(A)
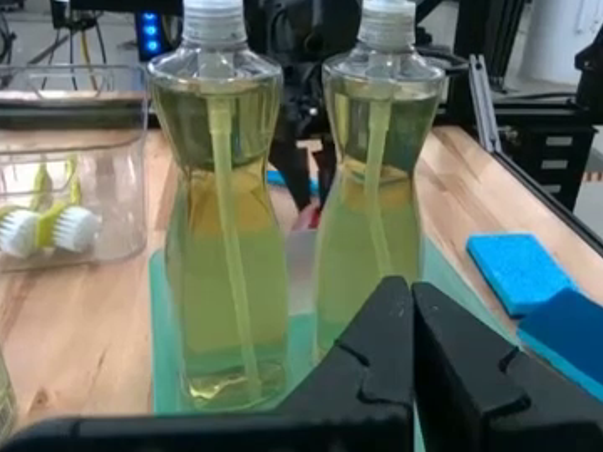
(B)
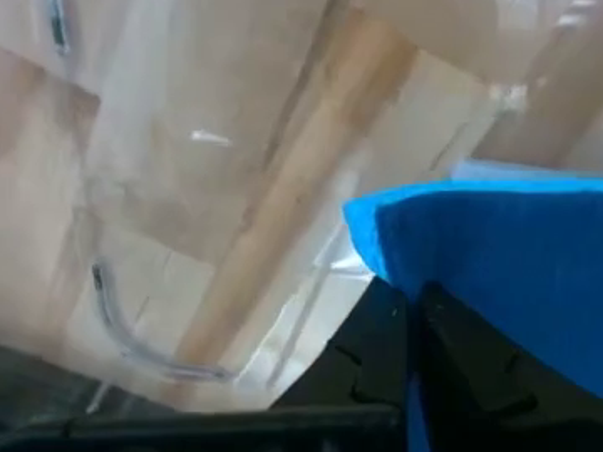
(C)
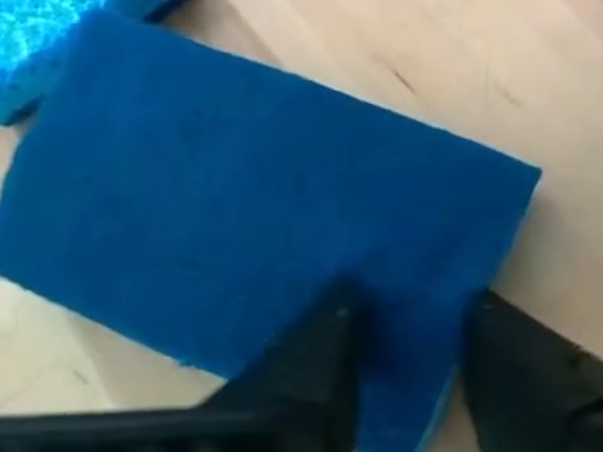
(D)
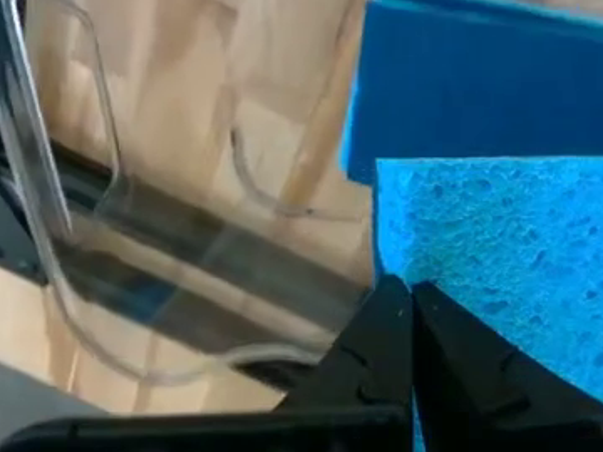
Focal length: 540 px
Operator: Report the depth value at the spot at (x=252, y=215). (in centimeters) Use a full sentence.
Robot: Relative to the camera, the spot at (x=252, y=215) sits at a depth of 28.7 centimetres.
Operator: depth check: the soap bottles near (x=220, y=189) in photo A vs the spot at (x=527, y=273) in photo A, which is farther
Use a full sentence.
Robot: Comparing the soap bottles near (x=220, y=189) in photo A with the spot at (x=527, y=273) in photo A, the object at greater depth is the spot at (x=527, y=273) in photo A.
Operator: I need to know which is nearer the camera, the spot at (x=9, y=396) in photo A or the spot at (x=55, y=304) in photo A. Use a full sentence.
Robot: Between the spot at (x=9, y=396) in photo A and the spot at (x=55, y=304) in photo A, the lens is nearest to the spot at (x=9, y=396) in photo A.
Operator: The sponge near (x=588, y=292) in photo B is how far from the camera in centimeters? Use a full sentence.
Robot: The camera depth at the sponge near (x=588, y=292) in photo B is 11.7 centimetres.
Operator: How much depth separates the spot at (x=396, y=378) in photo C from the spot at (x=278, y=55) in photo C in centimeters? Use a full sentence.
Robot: Compared with the spot at (x=396, y=378) in photo C, the spot at (x=278, y=55) in photo C is farther from the lens by 3.1 centimetres.
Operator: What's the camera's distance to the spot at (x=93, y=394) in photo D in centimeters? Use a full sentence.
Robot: Along the camera's viewing axis, the spot at (x=93, y=394) in photo D is 40.2 centimetres out.
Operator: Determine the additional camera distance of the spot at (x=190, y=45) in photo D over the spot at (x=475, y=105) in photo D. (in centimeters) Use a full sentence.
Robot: Taking the spot at (x=475, y=105) in photo D as the reference, the spot at (x=190, y=45) in photo D is farther away by 8.3 centimetres.
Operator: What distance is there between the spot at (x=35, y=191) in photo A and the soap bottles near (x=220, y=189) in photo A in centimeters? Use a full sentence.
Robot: From the spot at (x=35, y=191) in photo A to the soap bottles near (x=220, y=189) in photo A it is 23.5 centimetres.
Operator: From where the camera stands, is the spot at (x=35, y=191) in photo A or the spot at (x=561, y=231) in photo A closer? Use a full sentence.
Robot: Comparing the spot at (x=35, y=191) in photo A with the spot at (x=561, y=231) in photo A, the nearer to the camera is the spot at (x=35, y=191) in photo A.
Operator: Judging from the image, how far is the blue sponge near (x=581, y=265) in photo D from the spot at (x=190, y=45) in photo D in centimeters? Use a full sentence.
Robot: A straight line from the blue sponge near (x=581, y=265) in photo D to the spot at (x=190, y=45) in photo D would be 20.5 centimetres long.
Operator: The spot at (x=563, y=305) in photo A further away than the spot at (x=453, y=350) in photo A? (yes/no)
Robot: yes
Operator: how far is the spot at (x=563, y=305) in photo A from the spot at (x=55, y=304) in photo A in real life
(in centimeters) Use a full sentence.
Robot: A straight line from the spot at (x=55, y=304) in photo A to the spot at (x=563, y=305) in photo A would be 36.5 centimetres long.
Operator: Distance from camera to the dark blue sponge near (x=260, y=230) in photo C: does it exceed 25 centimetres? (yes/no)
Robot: no
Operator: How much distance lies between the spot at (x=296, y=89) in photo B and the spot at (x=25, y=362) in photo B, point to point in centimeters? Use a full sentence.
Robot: The straight-line distance between the spot at (x=296, y=89) in photo B and the spot at (x=25, y=362) in photo B is 14.0 centimetres.
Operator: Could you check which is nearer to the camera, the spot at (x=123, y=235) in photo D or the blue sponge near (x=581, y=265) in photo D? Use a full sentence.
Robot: Checking the spot at (x=123, y=235) in photo D against the blue sponge near (x=581, y=265) in photo D, the one with less depth is the blue sponge near (x=581, y=265) in photo D.
